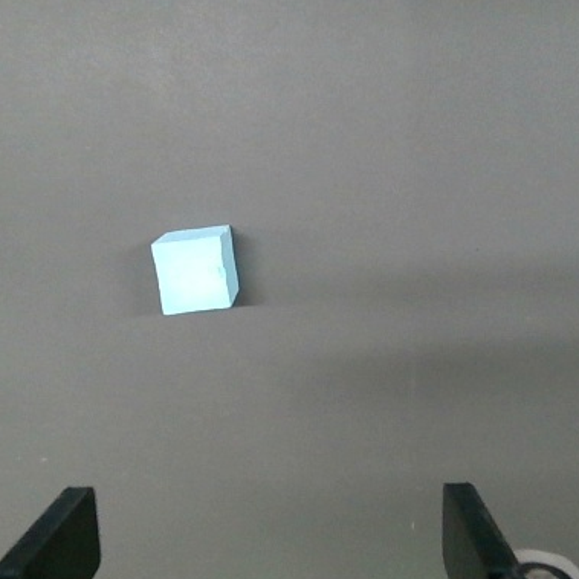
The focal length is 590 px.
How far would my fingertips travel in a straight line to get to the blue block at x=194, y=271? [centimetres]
Distance from the claw tips to the blue block at x=194, y=271 is estimated at 34.7 centimetres.

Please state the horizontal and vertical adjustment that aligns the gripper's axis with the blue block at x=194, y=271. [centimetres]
Aligning the claw with the blue block at x=194, y=271 in the tool frame takes 8.6 centimetres left and 5.7 centimetres up.

